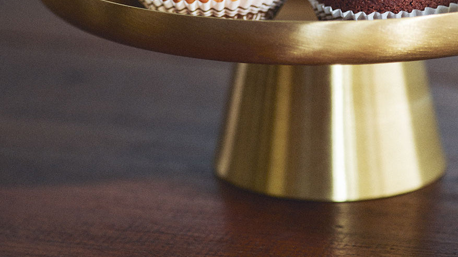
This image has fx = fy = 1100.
Operator: The spot at (86,103) or the cake stand pedestal base: which one is nearer the camera? Tell me briefly.
Robot: The cake stand pedestal base, it seems.
Operator: I'd like to know the distance between the patterned paper liner at (223,7) and the pleated cupcake liner at (386,15). Report lengths in cm. No need to be exact. Tell me briefly.
Robot: Straight line: 7 centimetres.
Operator: Work out how far the spot at (39,153) is from the cake stand pedestal base at (330,132). Report lengths in cm. No need to be exact. Tell me briefly.
Robot: roughly 14 centimetres
Operator: If I'm looking through this camera, how far away is the patterned paper liner at (223,7)? Report lengths in cm. No need to be exact. Answer in a sentence.
Robot: It's roughly 45 centimetres from the lens.
Operator: Depth of the pleated cupcake liner at (386,15) from the viewer? Report lengths in cm. No need to be exact. Tell me briefly.
Robot: Looks like 43 centimetres.
Operator: What's the z-distance of the spot at (20,178) from the camera? Report lengths in cm. No need to be exact. Answer in a sentence.
Robot: That's 50 centimetres.
